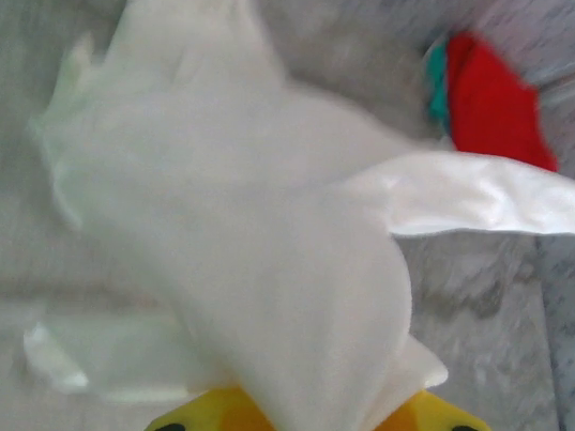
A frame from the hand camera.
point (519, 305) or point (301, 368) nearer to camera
point (301, 368)

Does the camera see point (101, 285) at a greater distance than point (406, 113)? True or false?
false

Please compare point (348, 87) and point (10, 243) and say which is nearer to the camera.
point (10, 243)

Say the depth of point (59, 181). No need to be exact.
336 mm

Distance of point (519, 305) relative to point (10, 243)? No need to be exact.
731 mm

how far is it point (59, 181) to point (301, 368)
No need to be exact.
317 mm

